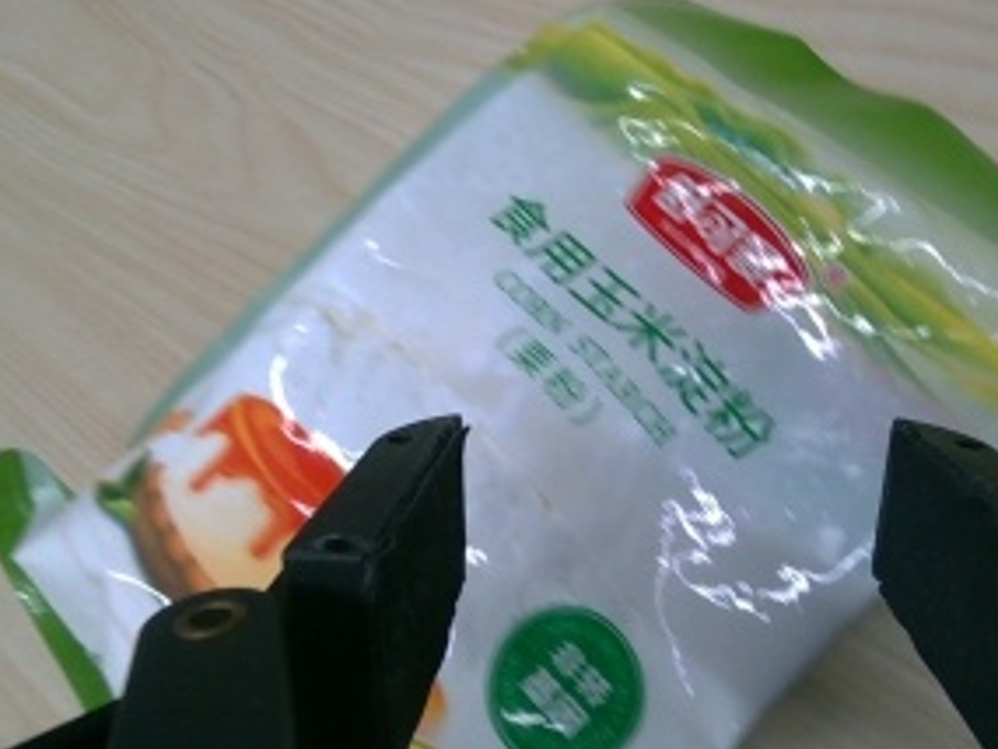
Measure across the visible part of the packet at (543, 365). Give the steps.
Actual size ≈ 12.4 cm
Endpoints: (392, 170), (786, 679)
Size in pixels = √((786 - 392)² + (679 - 170)²) = 644 px
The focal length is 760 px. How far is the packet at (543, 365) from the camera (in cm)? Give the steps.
Distance = focal length × actual size / size in pixels = 760 × 12.4 / 644 = 14.6 cm
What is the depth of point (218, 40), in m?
0.237
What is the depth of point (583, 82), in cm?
16.1
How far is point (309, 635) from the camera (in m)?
0.069
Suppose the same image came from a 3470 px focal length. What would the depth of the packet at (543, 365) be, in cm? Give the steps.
Distance = focal length × actual size / size in pixels = 3470 × 12.4 / 644 = 66.8 cm
